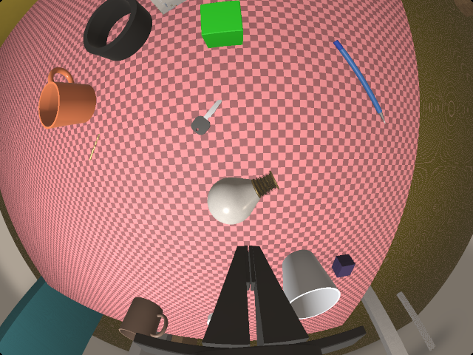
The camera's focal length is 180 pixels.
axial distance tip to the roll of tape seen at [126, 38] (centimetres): 9.3
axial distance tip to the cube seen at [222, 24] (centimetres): 8.6
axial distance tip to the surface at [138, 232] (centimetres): 12.7
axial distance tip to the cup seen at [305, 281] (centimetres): 4.5
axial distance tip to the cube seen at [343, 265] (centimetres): 9.0
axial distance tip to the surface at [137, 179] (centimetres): 12.9
